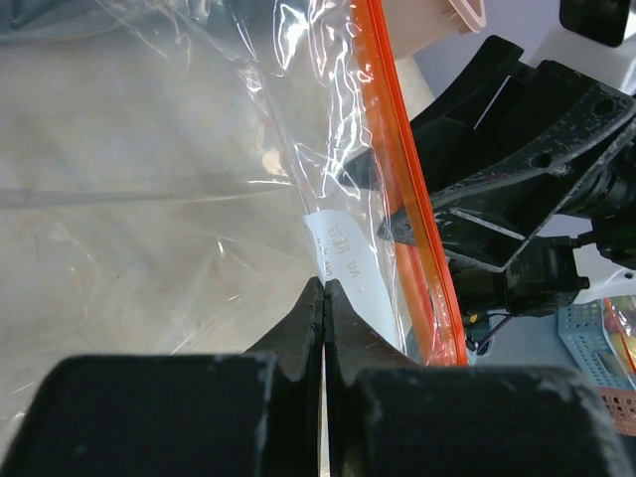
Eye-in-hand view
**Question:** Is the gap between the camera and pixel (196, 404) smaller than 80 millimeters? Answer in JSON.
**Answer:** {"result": true}

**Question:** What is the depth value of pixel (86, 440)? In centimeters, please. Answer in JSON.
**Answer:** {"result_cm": 3.0}

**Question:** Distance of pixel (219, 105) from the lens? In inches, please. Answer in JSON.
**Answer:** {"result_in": 13.0}

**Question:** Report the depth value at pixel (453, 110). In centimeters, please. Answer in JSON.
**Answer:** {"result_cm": 21.7}

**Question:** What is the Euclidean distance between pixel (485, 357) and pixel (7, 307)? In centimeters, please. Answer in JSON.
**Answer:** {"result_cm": 55.3}

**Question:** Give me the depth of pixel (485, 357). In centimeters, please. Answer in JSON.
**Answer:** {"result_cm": 55.8}

